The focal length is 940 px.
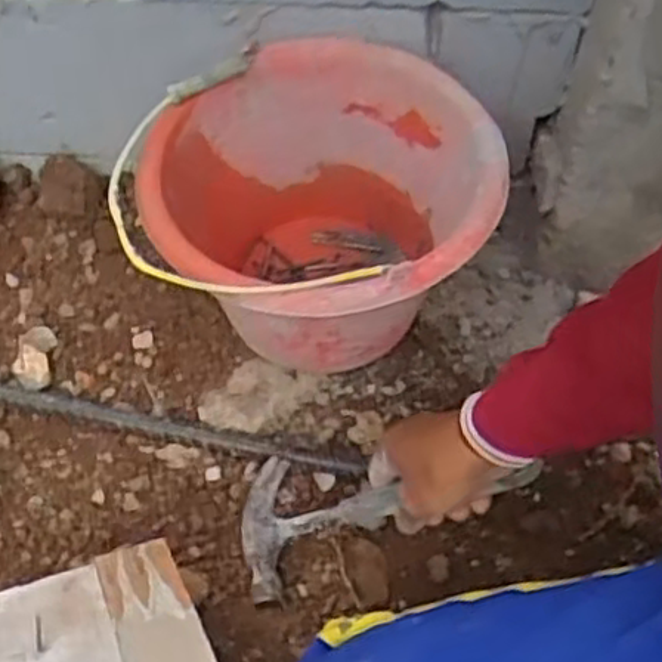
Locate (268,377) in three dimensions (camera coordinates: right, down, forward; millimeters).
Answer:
(-60, 44, 893)

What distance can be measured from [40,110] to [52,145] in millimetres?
53

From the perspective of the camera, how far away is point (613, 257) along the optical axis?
95.9 centimetres

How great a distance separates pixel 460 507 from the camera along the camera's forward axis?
68.5 centimetres

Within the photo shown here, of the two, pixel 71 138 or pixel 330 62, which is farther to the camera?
pixel 71 138

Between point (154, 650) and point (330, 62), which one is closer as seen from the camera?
point (154, 650)

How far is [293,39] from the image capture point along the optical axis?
2.717ft

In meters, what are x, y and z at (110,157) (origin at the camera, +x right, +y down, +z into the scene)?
(-0.240, -0.189, 1.014)

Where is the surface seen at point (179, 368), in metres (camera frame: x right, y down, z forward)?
(-0.147, 0.036, 0.910)

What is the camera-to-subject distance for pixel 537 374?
57.5 cm

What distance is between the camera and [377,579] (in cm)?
79.1

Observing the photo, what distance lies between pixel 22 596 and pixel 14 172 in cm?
52.6

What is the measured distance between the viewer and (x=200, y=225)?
912mm

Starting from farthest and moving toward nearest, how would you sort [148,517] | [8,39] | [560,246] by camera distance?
[560,246]
[8,39]
[148,517]

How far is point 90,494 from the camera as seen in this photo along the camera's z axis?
0.808m

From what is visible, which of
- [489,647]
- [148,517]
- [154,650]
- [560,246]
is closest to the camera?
[489,647]

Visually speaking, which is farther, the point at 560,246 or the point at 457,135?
the point at 560,246

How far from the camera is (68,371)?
0.894 m

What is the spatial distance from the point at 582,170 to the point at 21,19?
543 mm

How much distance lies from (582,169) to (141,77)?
0.441m

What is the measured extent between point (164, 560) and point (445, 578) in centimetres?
25.7

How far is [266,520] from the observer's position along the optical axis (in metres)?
0.789

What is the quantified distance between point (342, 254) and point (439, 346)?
13.8cm
